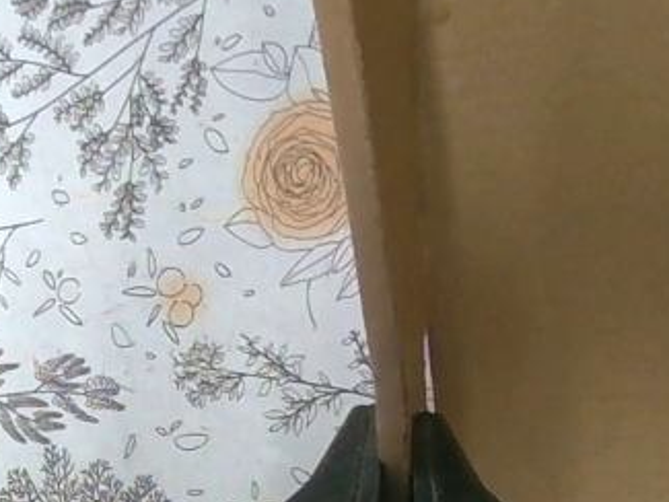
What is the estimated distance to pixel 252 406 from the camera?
240 millimetres

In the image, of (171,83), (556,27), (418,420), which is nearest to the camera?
(418,420)

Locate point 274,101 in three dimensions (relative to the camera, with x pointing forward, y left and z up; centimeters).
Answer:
(25.1, 1.6, 4.1)

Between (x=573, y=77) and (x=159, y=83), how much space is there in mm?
136

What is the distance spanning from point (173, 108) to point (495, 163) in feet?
0.390

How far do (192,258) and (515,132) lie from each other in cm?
11.1

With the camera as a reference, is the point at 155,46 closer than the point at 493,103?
No

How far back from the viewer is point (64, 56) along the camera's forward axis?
287mm

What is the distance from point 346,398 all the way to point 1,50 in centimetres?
16.6

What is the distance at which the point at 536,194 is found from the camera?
177 mm

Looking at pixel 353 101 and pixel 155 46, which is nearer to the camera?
pixel 353 101

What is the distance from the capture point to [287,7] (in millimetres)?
254

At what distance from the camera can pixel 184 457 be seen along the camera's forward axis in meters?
0.247

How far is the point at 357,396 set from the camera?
227 mm

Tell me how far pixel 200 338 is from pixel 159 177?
4.9cm

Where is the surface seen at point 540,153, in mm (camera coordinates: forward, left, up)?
(178, -42, 20)

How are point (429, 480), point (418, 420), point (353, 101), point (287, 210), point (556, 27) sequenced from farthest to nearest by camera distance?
point (287, 210) > point (556, 27) > point (353, 101) > point (418, 420) > point (429, 480)

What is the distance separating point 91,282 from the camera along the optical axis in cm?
27.0

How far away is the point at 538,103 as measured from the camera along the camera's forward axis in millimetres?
178

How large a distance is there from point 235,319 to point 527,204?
0.099 metres

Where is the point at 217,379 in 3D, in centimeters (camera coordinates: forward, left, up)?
(24.6, 3.2, -3.6)

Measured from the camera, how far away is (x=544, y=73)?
0.178 m

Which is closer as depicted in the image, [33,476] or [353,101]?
[353,101]
